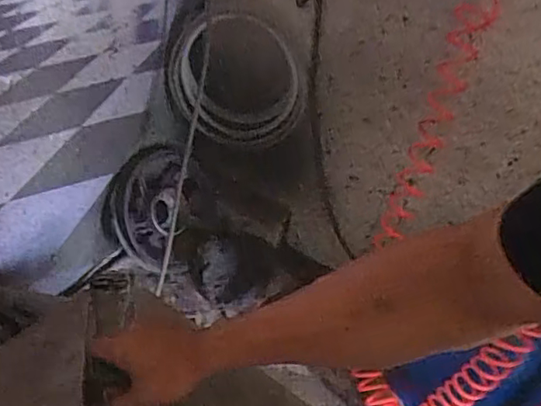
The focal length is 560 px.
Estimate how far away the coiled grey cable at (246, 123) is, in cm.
159.3
